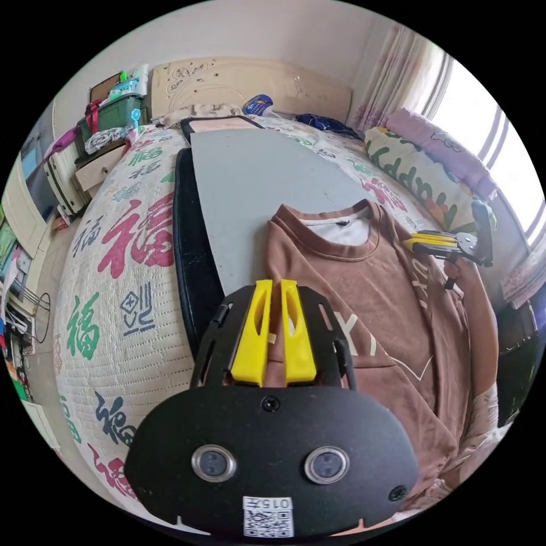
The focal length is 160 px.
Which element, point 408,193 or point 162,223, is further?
point 408,193

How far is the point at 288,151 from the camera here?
1.893 ft

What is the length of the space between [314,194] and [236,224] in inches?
9.79

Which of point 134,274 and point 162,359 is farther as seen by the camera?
point 134,274

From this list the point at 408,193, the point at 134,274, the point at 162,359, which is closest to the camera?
the point at 162,359

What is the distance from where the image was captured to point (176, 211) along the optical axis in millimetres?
294

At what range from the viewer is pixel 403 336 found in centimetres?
22.5

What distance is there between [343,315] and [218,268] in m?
0.205

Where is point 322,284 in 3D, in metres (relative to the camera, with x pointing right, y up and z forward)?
(0.069, -0.008, 0.236)

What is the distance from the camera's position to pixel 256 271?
251 millimetres

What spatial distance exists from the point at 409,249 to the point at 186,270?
20.38 inches

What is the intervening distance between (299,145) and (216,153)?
455 millimetres

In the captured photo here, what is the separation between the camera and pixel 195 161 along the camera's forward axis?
42.1cm

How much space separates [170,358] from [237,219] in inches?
10.62

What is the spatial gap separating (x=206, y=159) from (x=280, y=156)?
0.281 m

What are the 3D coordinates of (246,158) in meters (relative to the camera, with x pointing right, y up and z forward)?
(-0.109, 0.428, 0.467)

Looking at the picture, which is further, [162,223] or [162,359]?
[162,223]

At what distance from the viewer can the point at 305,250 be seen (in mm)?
273

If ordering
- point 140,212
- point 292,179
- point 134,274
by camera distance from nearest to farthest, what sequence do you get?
1. point 134,274
2. point 140,212
3. point 292,179

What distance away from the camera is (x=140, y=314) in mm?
195

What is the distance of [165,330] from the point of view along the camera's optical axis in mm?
191

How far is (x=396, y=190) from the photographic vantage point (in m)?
0.683

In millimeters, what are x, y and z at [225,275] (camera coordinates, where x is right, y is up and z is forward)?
(-80, 5, 238)
